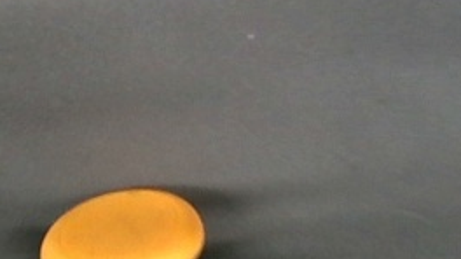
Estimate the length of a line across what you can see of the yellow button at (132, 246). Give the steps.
Real span ≈ 3.9 cm
Edges: (42, 246), (201, 246)
Span in the image = 201 - 42 = 159 px
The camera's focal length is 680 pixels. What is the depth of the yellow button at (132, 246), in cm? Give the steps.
Distance from the camera = focal length × real span / span in the image = 680 × 3.9 / 159 = 16.7 cm
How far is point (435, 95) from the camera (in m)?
0.171
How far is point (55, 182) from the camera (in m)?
0.180
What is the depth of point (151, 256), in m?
0.156
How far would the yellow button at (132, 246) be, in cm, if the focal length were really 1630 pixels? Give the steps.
Distance from the camera = focal length × real span / span in the image = 1630 × 3.9 / 159 = 40.0 cm
